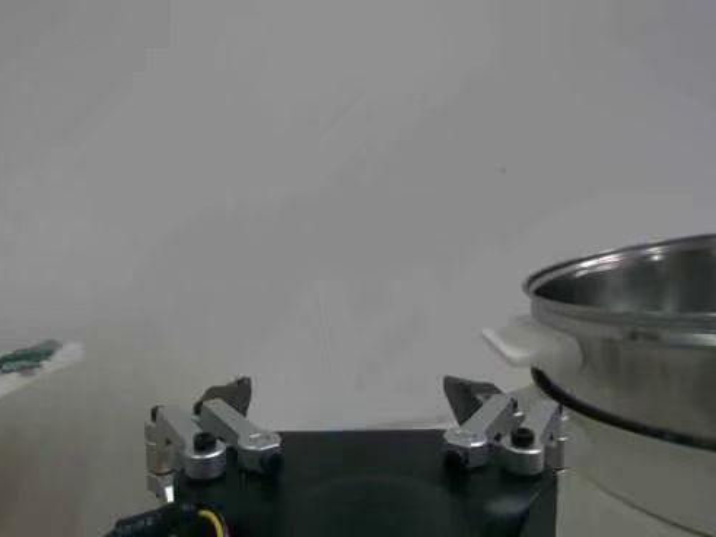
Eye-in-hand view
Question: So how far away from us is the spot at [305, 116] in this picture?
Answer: Looking through the camera, the spot at [305, 116] is about 622 millimetres away.

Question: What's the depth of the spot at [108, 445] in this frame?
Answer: From the look of it, the spot at [108, 445] is 675 millimetres from the camera.

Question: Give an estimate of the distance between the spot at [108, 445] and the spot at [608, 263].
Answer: The estimated distance from the spot at [608, 263] to the spot at [108, 445] is 691 millimetres.

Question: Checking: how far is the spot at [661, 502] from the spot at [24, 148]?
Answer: Going straight from the spot at [661, 502] to the spot at [24, 148] covers 764 millimetres.

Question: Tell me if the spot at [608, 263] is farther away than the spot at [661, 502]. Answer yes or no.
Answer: yes

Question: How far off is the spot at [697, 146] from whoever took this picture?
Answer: From the viewpoint of this photo, the spot at [697, 146] is 641 millimetres away.

